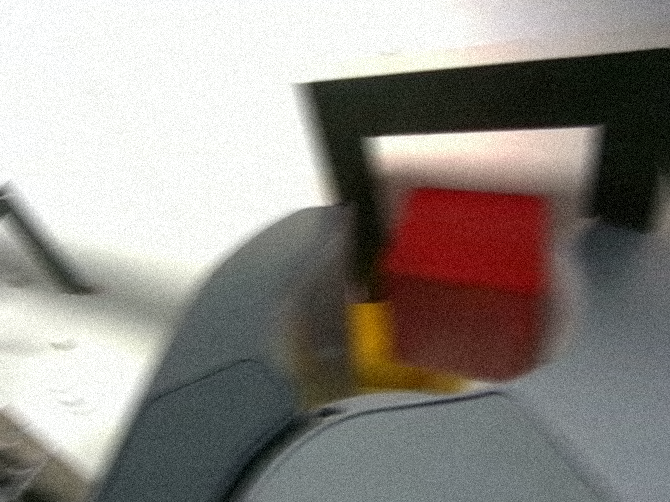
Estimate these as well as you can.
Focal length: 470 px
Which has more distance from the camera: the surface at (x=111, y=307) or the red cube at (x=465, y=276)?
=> the surface at (x=111, y=307)
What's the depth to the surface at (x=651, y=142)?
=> About 116 mm.
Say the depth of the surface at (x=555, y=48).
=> 109 mm, roughly.
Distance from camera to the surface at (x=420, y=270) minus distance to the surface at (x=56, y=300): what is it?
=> Estimated -172 mm.
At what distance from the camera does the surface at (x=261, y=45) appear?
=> It's roughly 133 mm from the lens.
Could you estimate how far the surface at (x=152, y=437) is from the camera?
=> It's about 67 mm away.
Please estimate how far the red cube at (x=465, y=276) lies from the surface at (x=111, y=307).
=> My estimate is 229 mm.
